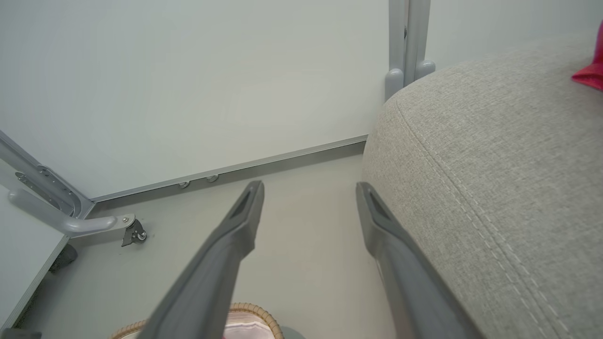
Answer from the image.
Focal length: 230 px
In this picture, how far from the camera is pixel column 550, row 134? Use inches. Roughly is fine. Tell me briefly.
The estimated depth of pixel column 550, row 134 from the camera is 6 inches.

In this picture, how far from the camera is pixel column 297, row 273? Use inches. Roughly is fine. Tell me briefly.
The estimated depth of pixel column 297, row 273 from the camera is 19 inches.

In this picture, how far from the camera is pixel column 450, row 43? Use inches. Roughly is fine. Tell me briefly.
The estimated depth of pixel column 450, row 43 from the camera is 18 inches.

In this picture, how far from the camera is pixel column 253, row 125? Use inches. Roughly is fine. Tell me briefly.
The estimated depth of pixel column 253, row 125 from the camera is 22 inches.

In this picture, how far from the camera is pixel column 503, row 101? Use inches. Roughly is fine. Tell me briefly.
The estimated depth of pixel column 503, row 101 from the camera is 7 inches.

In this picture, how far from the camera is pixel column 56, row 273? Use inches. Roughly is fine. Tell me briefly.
The estimated depth of pixel column 56, row 273 from the camera is 25 inches.

